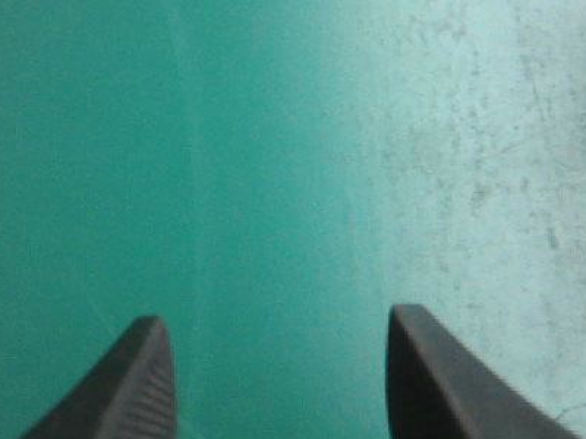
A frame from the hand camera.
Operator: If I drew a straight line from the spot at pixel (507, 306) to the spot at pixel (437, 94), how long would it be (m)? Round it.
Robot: 0.10 meters
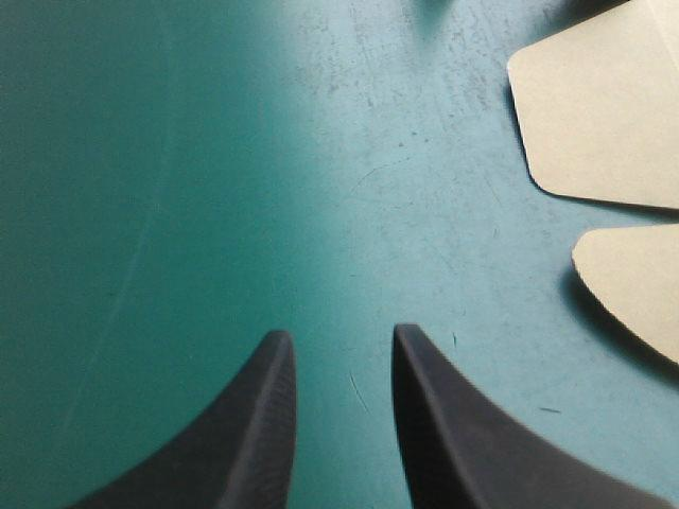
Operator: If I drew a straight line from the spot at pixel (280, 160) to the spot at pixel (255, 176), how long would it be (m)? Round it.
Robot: 0.02 meters
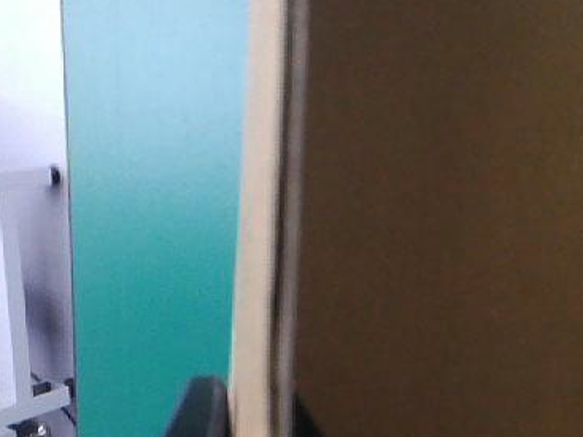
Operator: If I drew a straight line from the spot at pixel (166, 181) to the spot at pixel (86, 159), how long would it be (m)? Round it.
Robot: 0.08 meters
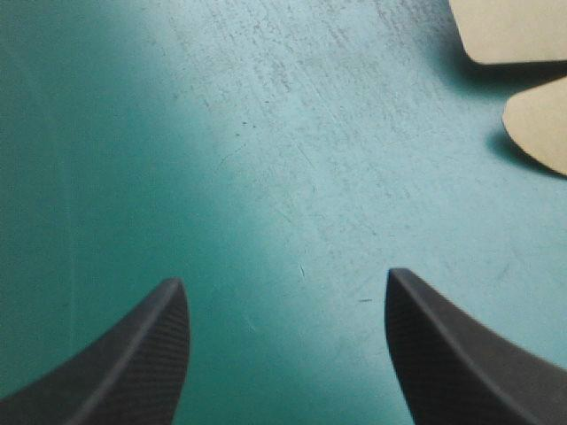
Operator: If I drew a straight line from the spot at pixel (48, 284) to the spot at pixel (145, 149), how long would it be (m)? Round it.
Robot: 0.14 meters
